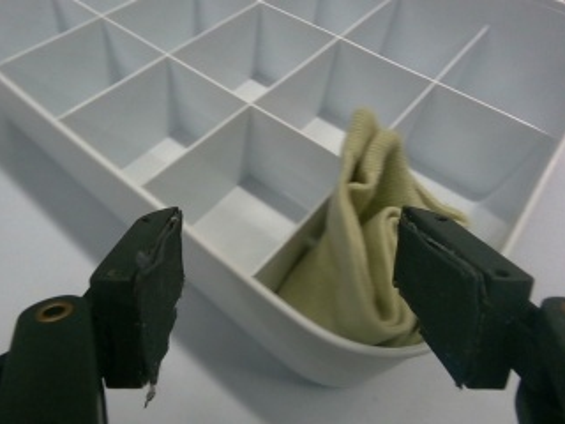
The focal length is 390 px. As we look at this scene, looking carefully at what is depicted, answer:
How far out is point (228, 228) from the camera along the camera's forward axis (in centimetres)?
21.1

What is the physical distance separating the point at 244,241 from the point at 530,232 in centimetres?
16.4

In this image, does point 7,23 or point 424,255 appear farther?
point 7,23

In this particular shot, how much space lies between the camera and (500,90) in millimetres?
258

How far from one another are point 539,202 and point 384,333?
0.20m

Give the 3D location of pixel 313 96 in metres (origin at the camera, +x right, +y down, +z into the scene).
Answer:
(0.019, -0.072, 0.241)

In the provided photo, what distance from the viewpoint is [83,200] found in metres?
0.22

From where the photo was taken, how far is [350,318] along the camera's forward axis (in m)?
0.10

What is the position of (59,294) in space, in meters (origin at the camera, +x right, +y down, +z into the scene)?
(-0.113, 0.042, 0.186)

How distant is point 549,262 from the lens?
0.22 metres

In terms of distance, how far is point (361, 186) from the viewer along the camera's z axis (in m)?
0.11

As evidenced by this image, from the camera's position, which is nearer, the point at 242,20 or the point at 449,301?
the point at 449,301

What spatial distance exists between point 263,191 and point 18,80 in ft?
0.50

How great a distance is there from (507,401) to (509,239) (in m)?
0.09

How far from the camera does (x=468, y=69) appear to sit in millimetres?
262

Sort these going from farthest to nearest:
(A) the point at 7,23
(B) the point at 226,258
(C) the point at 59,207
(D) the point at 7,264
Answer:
(A) the point at 7,23 > (C) the point at 59,207 > (D) the point at 7,264 > (B) the point at 226,258

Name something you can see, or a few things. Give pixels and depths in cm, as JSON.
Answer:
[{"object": "tray wall", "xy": [237, 272], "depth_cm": 11.0}, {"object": "folded yellow-green cloth", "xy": [352, 257], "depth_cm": 10.1}]

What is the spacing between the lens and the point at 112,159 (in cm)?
21.6
